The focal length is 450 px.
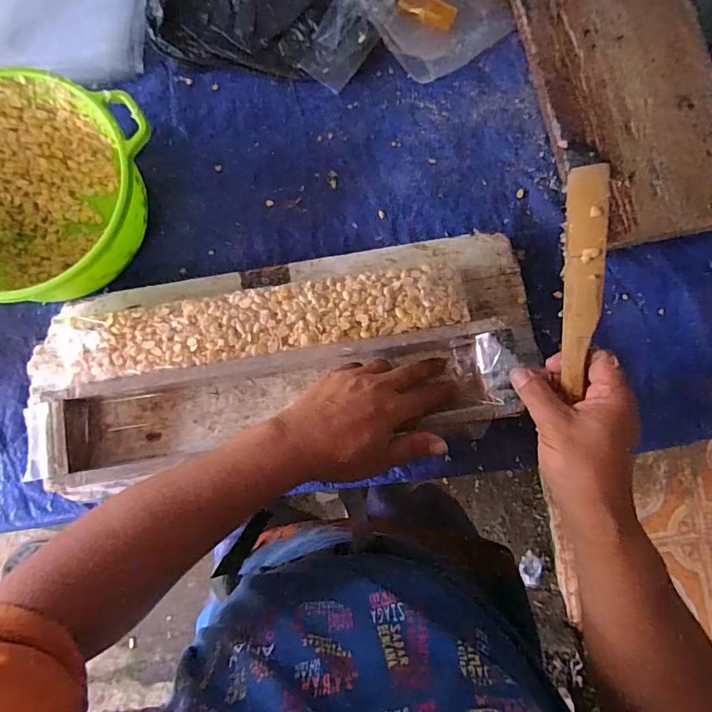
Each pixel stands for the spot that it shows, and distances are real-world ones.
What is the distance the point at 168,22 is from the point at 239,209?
0.714ft

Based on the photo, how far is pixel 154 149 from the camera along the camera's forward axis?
48.7 cm

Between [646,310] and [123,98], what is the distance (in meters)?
0.539

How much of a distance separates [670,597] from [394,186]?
42.9 cm

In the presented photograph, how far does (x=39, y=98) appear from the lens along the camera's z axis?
42.6 cm

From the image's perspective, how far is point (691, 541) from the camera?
1.236 m

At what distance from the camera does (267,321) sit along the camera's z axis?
41.4cm

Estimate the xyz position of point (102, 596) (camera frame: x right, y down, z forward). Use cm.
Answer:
(-16.1, 15.3, 28.9)

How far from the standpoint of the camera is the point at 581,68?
47.8cm

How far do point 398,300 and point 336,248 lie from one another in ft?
0.366

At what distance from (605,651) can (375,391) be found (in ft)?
0.818

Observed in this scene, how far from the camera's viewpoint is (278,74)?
1.637 ft

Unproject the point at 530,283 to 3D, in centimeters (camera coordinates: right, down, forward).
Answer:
(18.4, -7.7, 47.8)

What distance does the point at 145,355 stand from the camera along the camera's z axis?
41.0 centimetres

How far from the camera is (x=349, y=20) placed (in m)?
0.483

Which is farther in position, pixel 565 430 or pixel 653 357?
pixel 653 357

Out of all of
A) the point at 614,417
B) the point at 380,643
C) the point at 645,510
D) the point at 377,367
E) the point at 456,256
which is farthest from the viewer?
the point at 645,510

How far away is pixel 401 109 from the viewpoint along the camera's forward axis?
0.497m

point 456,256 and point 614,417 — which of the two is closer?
point 614,417

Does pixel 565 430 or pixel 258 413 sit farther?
pixel 258 413

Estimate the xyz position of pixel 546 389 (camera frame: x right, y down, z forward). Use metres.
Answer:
(0.150, 0.026, 0.359)

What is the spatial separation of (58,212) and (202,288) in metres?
0.180

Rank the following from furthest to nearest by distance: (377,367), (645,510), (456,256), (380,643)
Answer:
1. (645,510)
2. (456,256)
3. (377,367)
4. (380,643)
